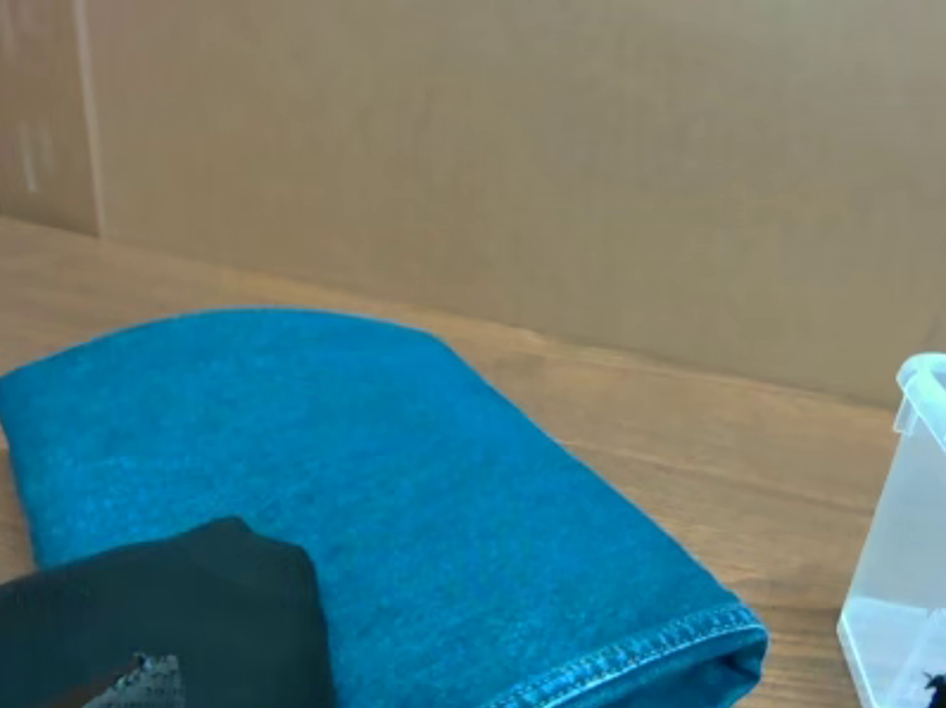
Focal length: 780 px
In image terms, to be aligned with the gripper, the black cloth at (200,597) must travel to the right.
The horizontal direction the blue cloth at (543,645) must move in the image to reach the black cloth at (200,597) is left.
